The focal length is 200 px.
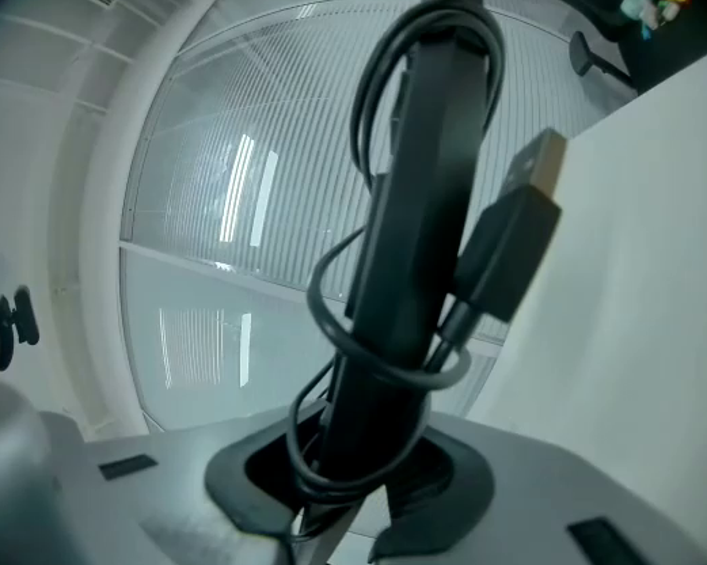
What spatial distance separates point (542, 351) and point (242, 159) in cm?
82.1

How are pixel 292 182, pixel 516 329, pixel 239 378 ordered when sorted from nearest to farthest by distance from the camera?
1. pixel 516 329
2. pixel 292 182
3. pixel 239 378

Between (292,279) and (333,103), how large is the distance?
1.501ft

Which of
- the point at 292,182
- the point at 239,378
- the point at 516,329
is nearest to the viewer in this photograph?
the point at 516,329

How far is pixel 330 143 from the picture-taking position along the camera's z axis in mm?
442

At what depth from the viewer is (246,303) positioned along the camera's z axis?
1.783 ft

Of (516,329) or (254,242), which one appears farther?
(254,242)

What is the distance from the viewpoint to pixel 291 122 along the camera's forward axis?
0.457m

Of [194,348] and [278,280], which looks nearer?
[278,280]

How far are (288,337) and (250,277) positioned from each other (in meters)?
0.189

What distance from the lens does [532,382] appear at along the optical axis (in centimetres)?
25.4

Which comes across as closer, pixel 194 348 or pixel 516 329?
pixel 516 329

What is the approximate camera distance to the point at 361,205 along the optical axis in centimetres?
44.5

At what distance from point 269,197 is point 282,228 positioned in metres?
0.095

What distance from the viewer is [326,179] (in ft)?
1.494

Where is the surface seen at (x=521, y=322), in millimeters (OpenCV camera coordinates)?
(341, 77, 341)

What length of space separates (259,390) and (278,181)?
0.612m

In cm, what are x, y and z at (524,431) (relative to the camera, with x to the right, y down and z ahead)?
(27.5, 23.5, 22.1)

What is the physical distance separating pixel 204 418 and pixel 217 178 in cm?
93.4

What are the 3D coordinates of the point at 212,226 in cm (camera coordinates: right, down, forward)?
(-43.0, -17.6, 54.9)

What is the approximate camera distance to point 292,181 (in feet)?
1.559

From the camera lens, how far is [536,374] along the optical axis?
0.827 ft

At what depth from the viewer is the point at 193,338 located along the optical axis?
61.5 centimetres
